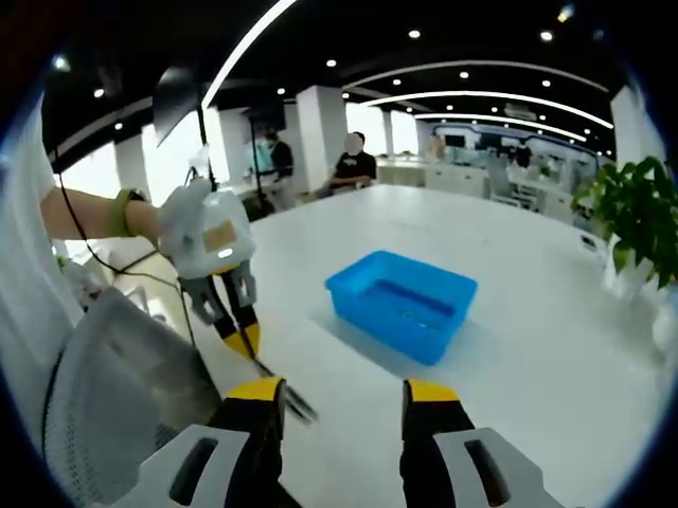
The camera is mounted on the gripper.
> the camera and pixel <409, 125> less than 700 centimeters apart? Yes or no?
Yes
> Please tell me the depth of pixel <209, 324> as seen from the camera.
20.6 centimeters
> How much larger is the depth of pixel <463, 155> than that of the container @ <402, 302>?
407.2 centimeters
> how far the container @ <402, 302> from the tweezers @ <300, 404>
19.8 centimeters
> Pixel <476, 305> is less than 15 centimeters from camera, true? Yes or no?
No
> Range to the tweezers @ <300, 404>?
19.5 centimeters
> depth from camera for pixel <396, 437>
15.4 centimeters
